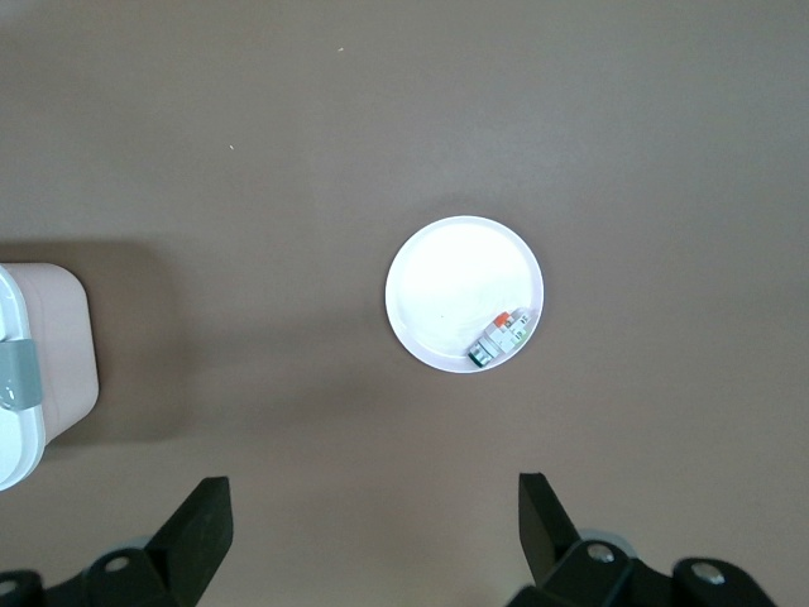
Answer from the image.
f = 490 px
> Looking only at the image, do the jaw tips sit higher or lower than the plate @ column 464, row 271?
Lower
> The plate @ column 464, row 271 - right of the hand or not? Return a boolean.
True
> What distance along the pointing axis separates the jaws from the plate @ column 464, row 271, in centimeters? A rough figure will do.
43
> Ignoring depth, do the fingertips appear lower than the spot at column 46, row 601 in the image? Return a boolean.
False
